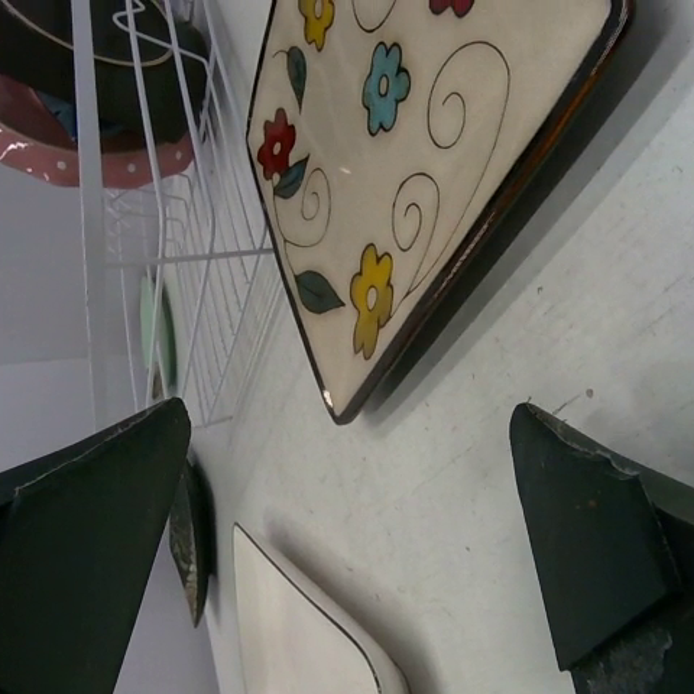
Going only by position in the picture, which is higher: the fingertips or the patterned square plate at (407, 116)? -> the patterned square plate at (407, 116)
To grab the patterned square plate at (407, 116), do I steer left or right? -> right
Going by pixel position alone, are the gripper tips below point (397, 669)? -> no
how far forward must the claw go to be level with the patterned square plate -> 12cm
